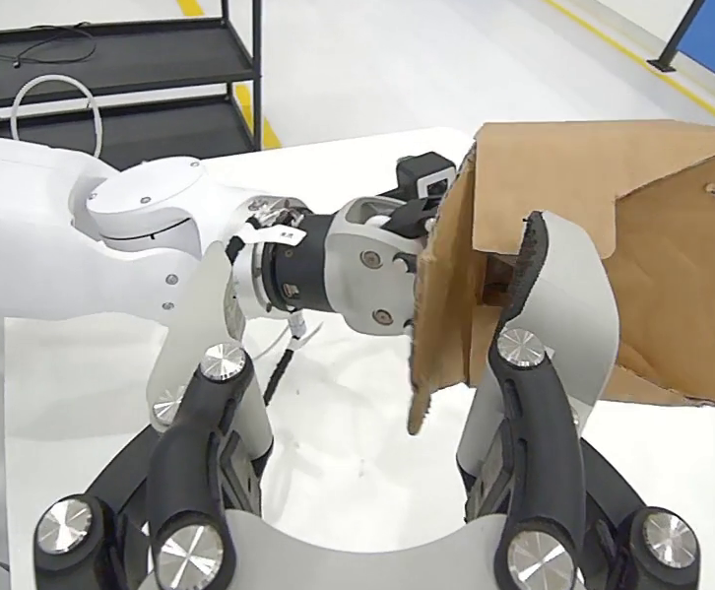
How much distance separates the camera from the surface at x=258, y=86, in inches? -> Somewhere near 51.5 in.
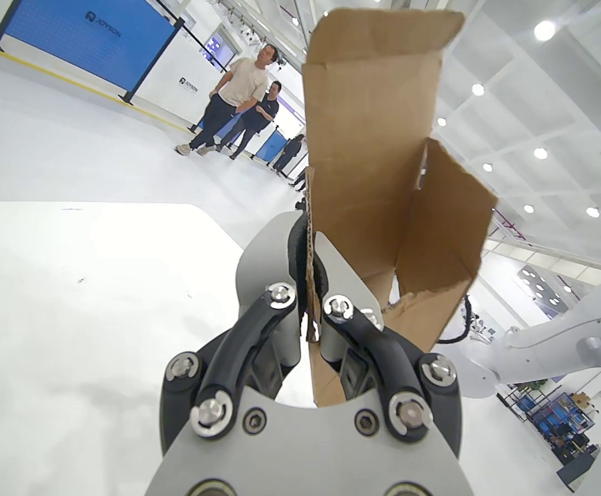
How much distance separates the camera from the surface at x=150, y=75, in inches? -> Somewhere near 116.5 in.
